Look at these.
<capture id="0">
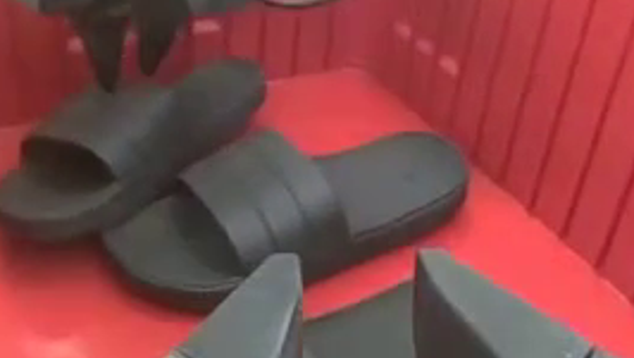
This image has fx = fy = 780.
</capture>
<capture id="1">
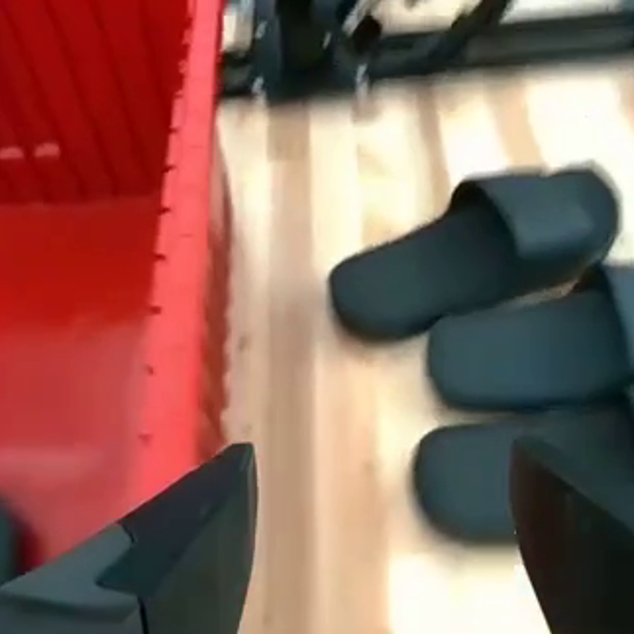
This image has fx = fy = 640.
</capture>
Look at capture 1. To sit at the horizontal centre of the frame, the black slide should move left.
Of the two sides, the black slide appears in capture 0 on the left.
